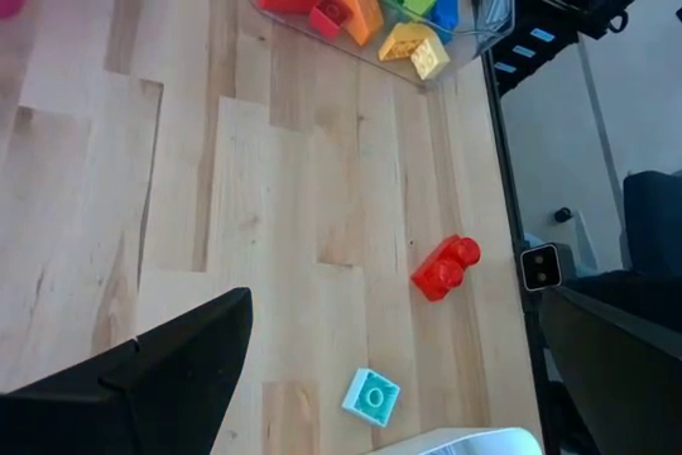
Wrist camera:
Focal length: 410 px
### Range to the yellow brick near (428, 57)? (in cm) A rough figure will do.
45

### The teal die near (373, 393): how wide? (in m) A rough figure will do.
0.04

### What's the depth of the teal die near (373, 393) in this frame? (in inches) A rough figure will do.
12

